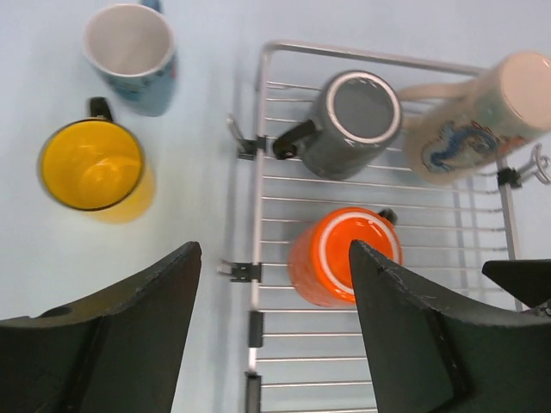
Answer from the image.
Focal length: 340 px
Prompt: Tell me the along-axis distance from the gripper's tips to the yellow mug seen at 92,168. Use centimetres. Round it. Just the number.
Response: 19

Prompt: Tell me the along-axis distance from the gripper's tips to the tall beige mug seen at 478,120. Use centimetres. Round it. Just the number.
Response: 17

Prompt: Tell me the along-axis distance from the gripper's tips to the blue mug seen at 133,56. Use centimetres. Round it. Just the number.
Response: 29

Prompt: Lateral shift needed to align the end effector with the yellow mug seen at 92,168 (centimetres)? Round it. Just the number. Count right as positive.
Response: -20

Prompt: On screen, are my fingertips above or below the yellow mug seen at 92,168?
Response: Below.

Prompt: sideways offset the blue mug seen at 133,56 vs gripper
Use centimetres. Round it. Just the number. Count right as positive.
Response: -16

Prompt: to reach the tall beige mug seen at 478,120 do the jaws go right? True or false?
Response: True.

